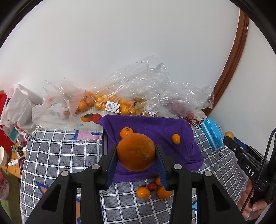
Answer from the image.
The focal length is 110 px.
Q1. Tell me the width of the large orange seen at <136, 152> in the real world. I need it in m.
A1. 0.038 metres

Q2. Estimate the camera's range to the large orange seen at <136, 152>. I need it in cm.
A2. 9.5 centimetres

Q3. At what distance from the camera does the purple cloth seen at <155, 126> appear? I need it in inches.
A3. 15.6 inches

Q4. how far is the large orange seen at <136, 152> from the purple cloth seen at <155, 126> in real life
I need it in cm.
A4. 31.0 centimetres

